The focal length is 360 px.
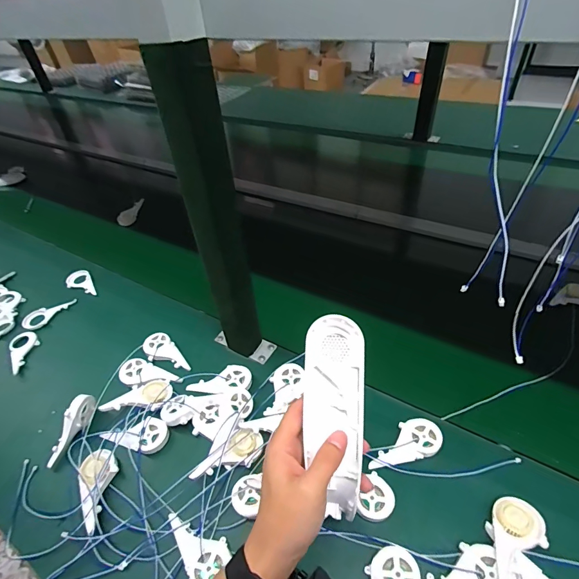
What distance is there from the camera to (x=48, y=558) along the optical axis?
36.7 cm

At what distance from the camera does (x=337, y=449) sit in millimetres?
295

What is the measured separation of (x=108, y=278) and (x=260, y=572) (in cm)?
61.6

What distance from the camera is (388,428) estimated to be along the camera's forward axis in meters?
0.446

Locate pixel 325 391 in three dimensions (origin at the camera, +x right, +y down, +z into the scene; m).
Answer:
(0.033, 0.095, 0.327)

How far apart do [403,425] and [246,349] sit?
0.245 m

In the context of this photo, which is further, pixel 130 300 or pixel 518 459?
pixel 130 300

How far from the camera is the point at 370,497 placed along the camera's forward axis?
15.09 inches

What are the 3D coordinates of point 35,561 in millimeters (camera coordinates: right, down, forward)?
(-277, 298, 366)

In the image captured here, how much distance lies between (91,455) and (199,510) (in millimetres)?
160

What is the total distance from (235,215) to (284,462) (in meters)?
0.271

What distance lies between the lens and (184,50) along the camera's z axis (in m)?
0.302

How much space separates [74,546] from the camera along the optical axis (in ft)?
1.202

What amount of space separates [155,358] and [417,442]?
395 mm

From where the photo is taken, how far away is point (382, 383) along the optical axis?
481 millimetres

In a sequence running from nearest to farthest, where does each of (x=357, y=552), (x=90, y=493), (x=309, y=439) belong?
(x=309, y=439) < (x=357, y=552) < (x=90, y=493)

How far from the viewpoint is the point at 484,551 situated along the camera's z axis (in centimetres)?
34.3

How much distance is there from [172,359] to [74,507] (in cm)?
22.3

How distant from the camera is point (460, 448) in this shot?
435mm

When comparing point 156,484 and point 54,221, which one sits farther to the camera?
point 54,221

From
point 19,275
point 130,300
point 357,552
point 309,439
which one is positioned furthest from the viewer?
point 19,275

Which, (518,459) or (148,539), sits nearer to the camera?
(148,539)

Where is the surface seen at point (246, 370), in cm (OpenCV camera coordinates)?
(-6.3, 12.1, 51.9)
